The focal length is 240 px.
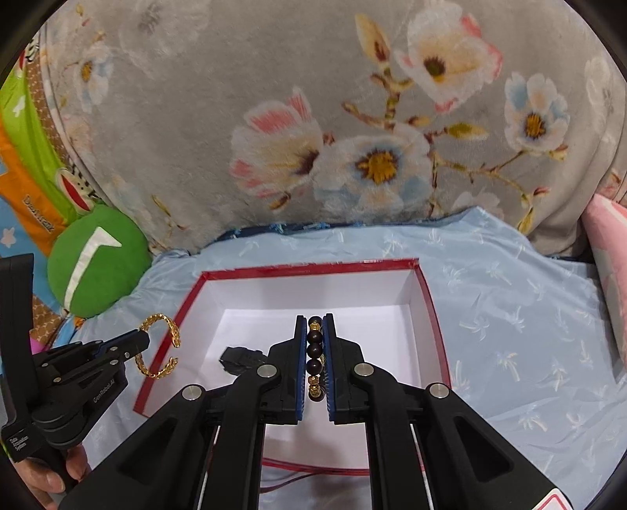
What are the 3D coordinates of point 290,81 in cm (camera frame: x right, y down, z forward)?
(-3.5, -25.9, 27.3)

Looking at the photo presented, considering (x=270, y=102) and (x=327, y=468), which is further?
(x=270, y=102)

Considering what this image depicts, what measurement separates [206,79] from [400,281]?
1.390 feet

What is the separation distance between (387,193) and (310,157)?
0.151 meters

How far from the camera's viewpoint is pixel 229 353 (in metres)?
0.321

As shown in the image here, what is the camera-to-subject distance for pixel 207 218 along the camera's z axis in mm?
508

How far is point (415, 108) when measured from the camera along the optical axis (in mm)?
284

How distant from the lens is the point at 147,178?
420 mm

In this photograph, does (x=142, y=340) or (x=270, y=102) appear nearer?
(x=142, y=340)

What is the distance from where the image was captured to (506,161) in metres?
0.301

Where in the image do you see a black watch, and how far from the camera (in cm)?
[241,357], 29.7 cm

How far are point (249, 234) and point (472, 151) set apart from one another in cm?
45.9

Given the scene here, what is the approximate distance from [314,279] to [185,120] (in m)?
0.349

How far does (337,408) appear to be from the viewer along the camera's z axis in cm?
6.4

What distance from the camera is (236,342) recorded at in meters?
0.358

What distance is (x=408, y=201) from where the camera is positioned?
427mm

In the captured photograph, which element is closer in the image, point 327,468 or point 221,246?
point 327,468

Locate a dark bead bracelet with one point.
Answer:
(314,349)

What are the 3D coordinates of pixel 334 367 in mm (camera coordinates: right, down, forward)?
(7, 37, 80)

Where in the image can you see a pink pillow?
(611, 255)
